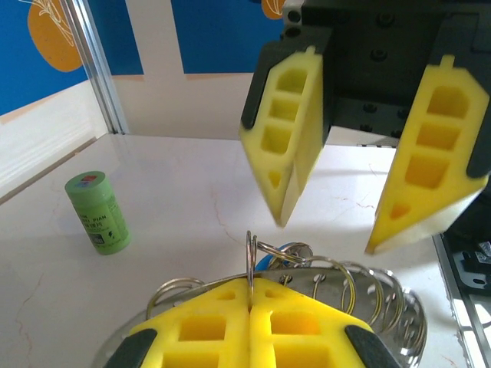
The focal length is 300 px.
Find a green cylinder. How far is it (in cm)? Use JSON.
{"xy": [89, 191], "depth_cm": 36.0}
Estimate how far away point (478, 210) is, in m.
0.341
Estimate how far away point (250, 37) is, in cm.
63.1
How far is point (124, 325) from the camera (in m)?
0.323
